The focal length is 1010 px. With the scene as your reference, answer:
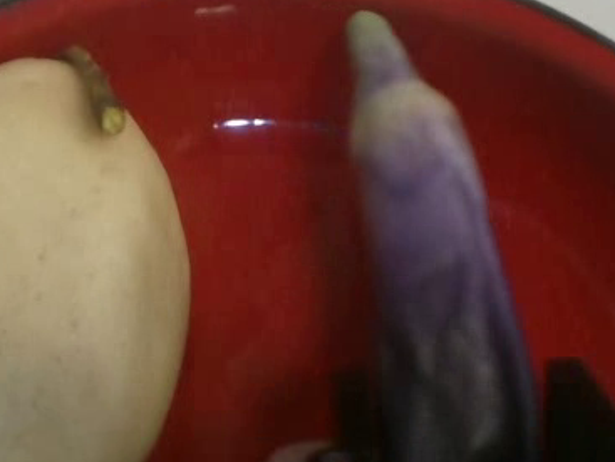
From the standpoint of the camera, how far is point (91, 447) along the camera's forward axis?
6.66 inches

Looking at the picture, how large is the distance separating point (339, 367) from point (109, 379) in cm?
6.6

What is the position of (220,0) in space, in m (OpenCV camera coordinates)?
(-0.019, -0.049, 0.216)

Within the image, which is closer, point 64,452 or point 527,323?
point 64,452

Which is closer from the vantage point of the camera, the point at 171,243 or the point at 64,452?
the point at 64,452

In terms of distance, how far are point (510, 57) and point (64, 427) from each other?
11.5 cm

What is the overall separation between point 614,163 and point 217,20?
3.47 inches

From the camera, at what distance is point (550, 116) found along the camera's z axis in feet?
0.701

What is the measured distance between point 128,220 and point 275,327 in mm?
58

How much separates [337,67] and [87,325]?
8.9cm

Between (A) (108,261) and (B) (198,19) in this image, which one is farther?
(B) (198,19)

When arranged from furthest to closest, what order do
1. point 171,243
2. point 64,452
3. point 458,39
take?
point 458,39 > point 171,243 > point 64,452

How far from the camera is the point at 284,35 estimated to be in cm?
22.1

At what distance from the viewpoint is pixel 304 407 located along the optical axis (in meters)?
0.219

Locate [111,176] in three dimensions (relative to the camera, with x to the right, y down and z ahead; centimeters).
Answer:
(-3.5, -1.0, 17.9)

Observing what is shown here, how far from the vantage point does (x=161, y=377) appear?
0.595ft

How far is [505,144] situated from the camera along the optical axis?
222 millimetres

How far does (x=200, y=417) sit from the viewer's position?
0.219m

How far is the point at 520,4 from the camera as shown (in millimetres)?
208

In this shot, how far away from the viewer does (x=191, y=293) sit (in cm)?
22.5

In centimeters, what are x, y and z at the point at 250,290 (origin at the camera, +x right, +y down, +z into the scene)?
(-1.3, 1.3, 22.5)

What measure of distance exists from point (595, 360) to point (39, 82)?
0.421 feet

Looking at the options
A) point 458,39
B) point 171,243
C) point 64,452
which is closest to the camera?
point 64,452
